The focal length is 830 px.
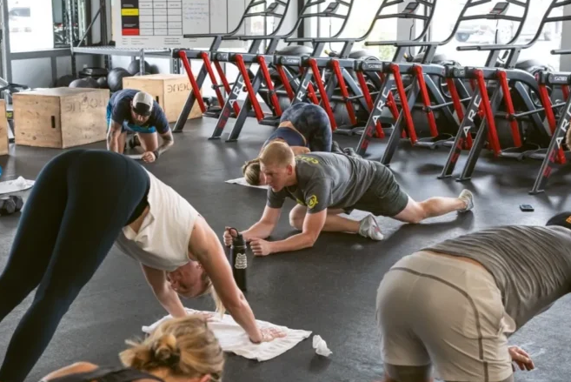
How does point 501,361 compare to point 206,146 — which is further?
point 206,146

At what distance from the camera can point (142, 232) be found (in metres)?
2.52

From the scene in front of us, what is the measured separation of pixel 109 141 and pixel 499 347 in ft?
16.3

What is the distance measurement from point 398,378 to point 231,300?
0.76m

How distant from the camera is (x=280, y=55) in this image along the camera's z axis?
890cm

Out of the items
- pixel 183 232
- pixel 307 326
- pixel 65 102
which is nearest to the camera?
pixel 183 232

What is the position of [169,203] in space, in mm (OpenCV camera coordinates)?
(-361, 38, 2568)

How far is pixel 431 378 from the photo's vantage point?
7.51ft

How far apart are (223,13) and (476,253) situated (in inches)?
310

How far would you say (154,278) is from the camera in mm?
2923

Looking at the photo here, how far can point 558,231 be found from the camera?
229 cm

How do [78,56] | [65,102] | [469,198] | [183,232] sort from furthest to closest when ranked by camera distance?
[78,56] → [65,102] → [469,198] → [183,232]

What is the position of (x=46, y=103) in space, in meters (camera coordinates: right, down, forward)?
(-2.30, -0.84, 7.97)

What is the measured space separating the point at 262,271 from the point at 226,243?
0.79ft

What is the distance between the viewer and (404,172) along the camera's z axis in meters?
6.84

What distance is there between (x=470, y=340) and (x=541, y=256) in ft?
1.12

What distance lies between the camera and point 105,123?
28.2ft

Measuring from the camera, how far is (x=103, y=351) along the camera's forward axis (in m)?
3.23

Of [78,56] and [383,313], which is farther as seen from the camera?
[78,56]

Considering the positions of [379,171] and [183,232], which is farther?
[379,171]

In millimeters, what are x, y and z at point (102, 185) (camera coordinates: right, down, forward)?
(-521, -15, 2353)

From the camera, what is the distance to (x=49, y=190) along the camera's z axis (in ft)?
7.94

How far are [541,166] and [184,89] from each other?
4647mm
